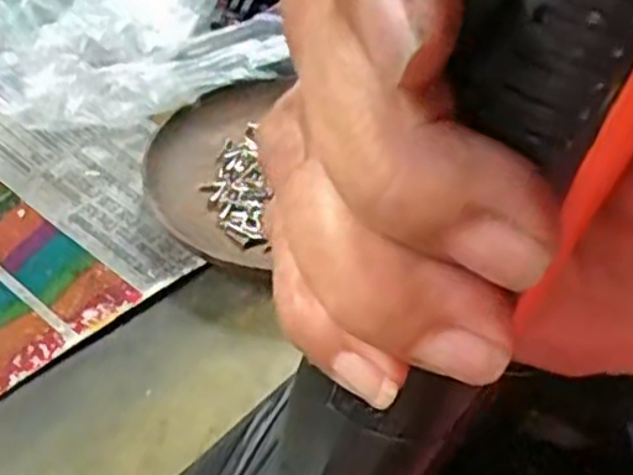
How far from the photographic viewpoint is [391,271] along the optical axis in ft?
0.35

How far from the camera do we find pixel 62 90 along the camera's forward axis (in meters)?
0.33

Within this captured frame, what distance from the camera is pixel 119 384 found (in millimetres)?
262

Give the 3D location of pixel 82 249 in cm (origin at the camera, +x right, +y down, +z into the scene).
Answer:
(-9.0, 0.6, 30.5)

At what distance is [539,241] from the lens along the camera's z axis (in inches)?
3.92

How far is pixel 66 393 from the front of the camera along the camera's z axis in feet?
0.85

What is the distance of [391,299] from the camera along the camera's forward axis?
0.356ft

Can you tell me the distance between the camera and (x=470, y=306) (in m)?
0.11

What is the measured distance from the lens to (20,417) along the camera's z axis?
25.1cm

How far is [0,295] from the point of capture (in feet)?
0.94
